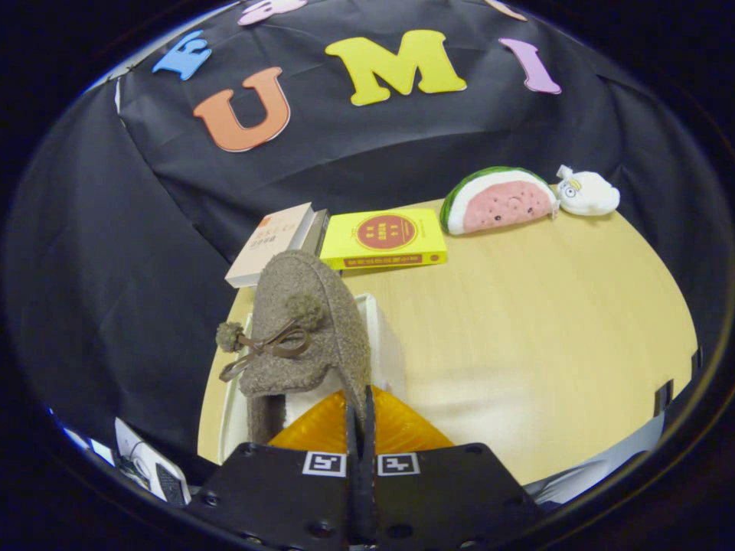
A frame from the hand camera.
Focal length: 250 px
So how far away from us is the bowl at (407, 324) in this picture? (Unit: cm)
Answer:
not in frame
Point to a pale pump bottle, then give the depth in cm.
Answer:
not in view
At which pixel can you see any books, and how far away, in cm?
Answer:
(383, 239), 52.3 centimeters
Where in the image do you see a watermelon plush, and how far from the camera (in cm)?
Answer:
(498, 200), 46.5 centimeters
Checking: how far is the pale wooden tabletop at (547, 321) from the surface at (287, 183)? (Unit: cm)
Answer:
84.2 centimeters
